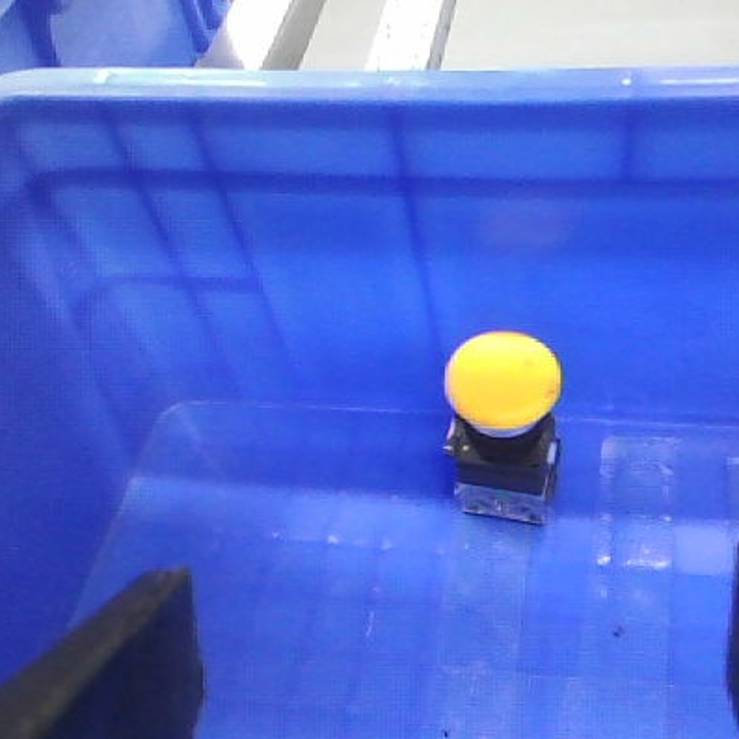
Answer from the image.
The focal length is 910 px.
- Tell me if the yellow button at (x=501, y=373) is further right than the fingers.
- yes
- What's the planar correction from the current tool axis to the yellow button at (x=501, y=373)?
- 14 mm right / 35 mm down
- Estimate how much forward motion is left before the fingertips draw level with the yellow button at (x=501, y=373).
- around 186 mm
